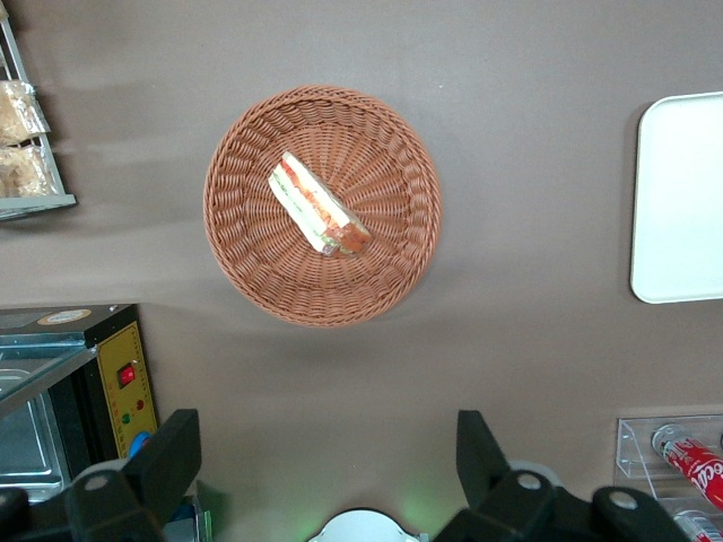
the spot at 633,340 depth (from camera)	616 mm.
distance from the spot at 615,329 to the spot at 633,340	32 mm.
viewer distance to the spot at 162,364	654 mm.
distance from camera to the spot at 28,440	538 mm.
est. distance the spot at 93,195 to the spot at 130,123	114 mm.
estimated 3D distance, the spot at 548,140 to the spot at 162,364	626 mm.
